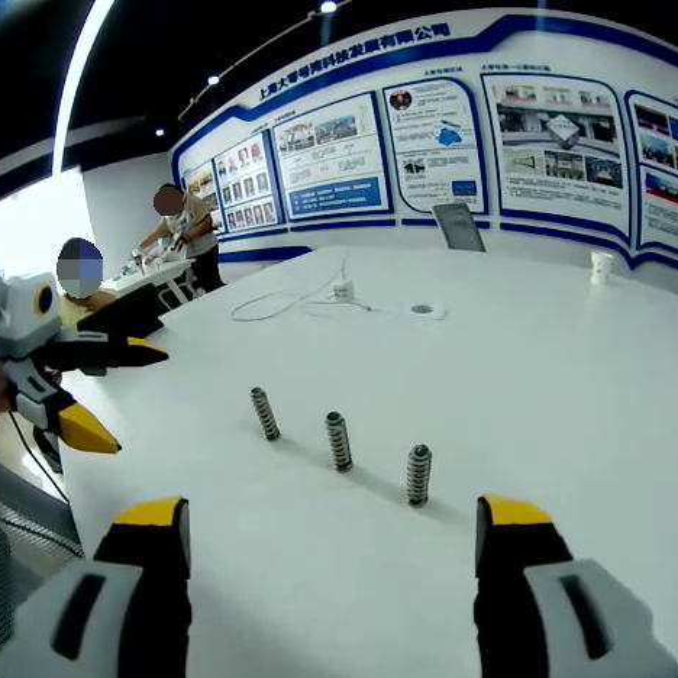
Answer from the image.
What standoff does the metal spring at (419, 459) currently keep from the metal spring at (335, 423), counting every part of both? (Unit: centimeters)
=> 5.6
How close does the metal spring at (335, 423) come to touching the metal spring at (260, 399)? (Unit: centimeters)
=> 7.2
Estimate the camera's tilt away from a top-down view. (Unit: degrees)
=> 64
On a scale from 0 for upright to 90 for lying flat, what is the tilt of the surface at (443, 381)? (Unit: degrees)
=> 90
